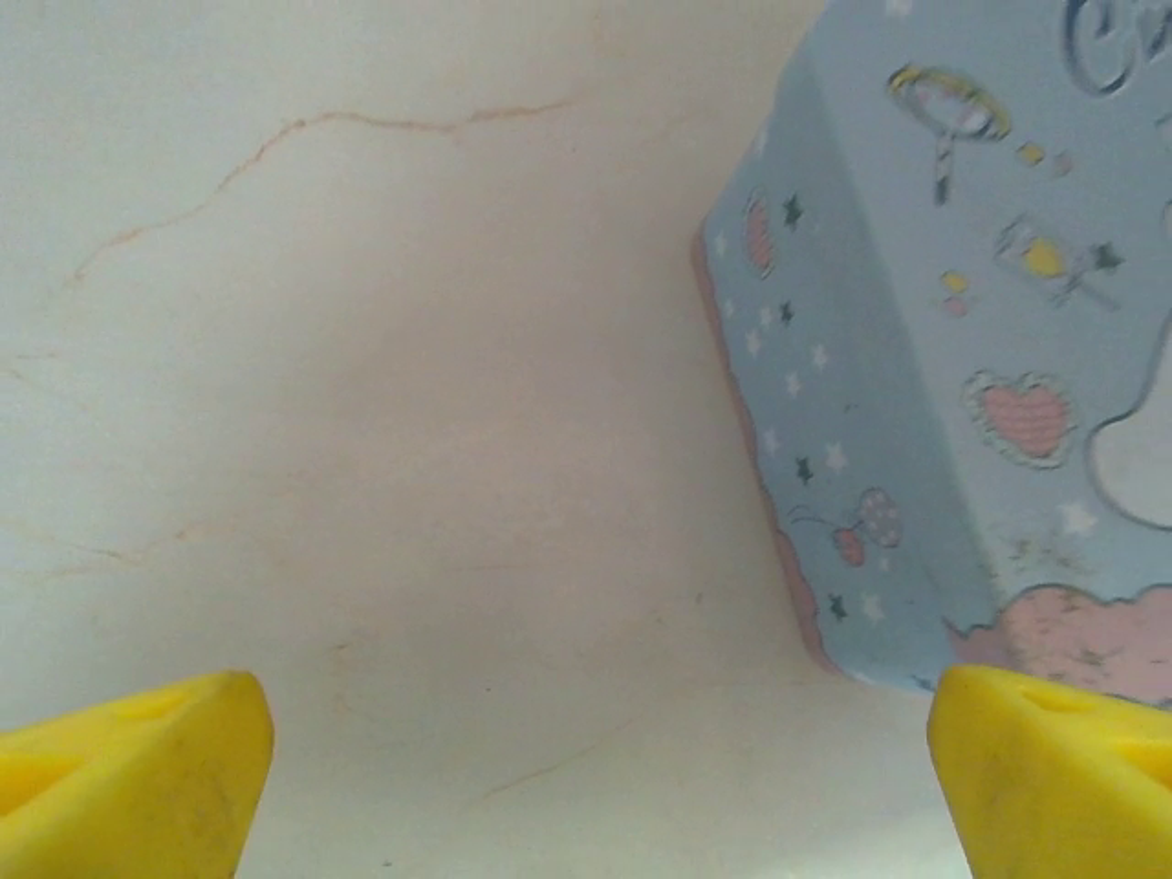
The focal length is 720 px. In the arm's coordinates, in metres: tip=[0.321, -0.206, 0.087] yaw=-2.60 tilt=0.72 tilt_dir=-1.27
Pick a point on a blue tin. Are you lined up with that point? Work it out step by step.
Blue tin: pixel (916, 422)
Going straight down, the gripper lands at: (535, 672)
Offset right in the picture ≈ 0.051 m
Offset up in the picture ≈ 0.040 m
Picture right, in the arm's axes = (cos(yaw), sin(yaw)) = (cos(-2.60), sin(-2.60)) = (-0.857, -0.516)
Picture up, in the arm's axes = (-sin(yaw), cos(yaw)) = (0.516, -0.857)
Move = offset right * picture right + offset up * picture up = 0.051 * (-0.857, -0.516) + 0.040 * (0.516, -0.857) = (-0.023, -0.061) m
Goal = tip + move = (0.321, -0.206) + (-0.023, -0.061) = (0.298, -0.267) m
Distance to move = sqrt((-0.023)^2 + (-0.061)^2) = 0.065 m
Lined up (within 0.02 m)? 0.065 >= 0.02, so no
